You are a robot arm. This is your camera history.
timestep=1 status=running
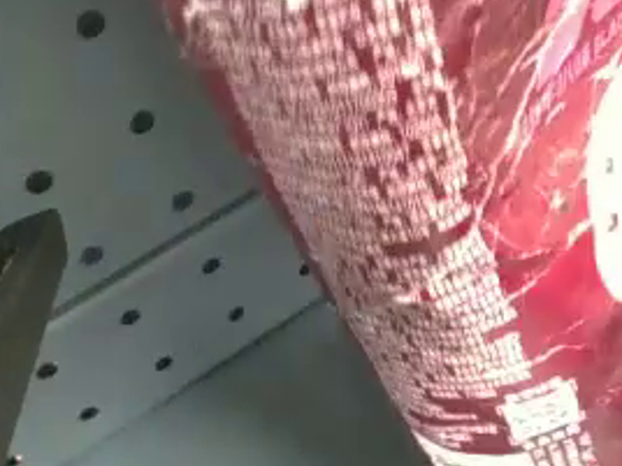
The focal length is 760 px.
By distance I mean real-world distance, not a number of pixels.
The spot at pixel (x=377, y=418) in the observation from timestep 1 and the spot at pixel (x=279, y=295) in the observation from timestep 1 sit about 4.4 cm from each other.
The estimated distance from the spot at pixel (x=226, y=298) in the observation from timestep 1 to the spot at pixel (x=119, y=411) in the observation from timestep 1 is 4.5 cm.
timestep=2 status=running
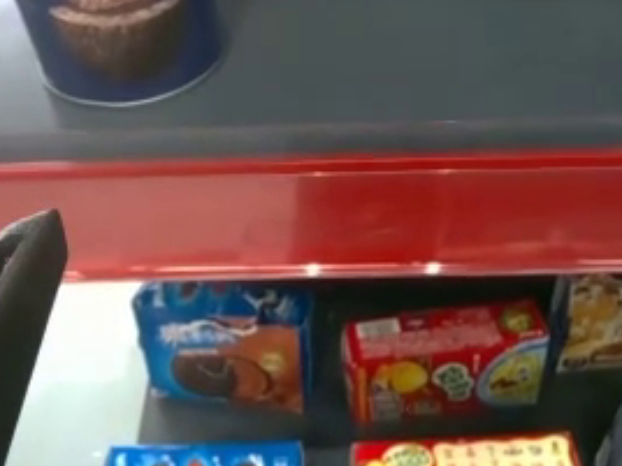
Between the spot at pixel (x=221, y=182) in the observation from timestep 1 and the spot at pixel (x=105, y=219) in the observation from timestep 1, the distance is 2.9 cm.
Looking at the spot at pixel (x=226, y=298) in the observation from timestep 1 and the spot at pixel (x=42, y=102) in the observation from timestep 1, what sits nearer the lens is the spot at pixel (x=42, y=102) in the observation from timestep 1.
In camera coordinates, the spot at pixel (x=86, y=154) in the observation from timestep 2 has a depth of 23.9 cm.
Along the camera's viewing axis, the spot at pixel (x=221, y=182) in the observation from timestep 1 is 18.0 cm out.
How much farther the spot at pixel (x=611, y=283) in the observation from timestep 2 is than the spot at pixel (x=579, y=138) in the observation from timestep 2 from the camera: 26.8 cm.
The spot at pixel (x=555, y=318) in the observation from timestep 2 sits 54.1 cm from the camera.
